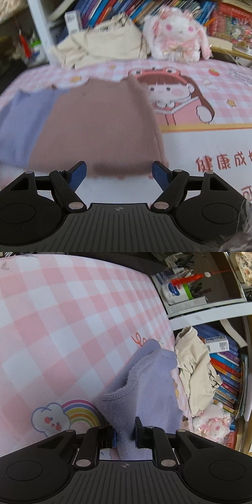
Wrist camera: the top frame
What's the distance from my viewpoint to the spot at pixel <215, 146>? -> approximately 20.6cm
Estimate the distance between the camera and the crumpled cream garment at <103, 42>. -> approximately 41.7cm
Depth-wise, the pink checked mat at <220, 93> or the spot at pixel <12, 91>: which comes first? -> the pink checked mat at <220, 93>
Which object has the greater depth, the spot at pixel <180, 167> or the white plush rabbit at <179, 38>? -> the white plush rabbit at <179, 38>
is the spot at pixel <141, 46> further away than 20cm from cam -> yes
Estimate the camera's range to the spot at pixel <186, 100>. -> approximately 28.2cm
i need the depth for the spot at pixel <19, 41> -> approximately 55.6cm
